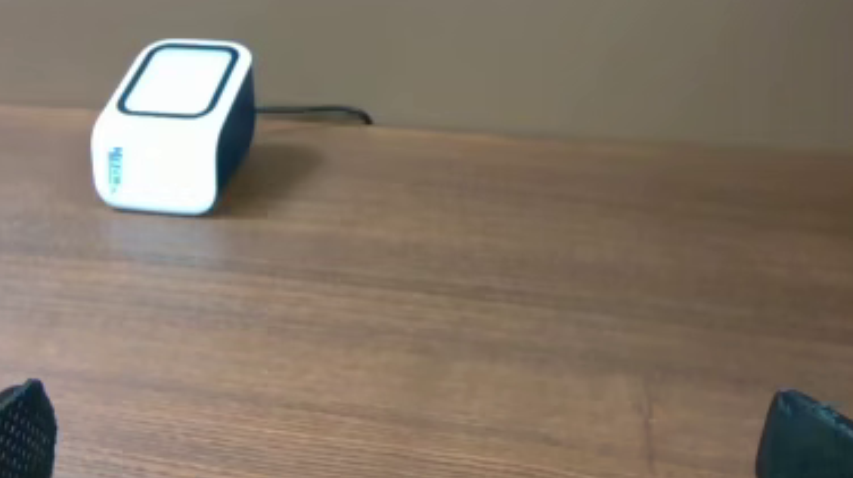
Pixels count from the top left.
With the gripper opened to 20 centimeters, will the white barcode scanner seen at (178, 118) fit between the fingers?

yes

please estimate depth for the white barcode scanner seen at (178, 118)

about 492 millimeters

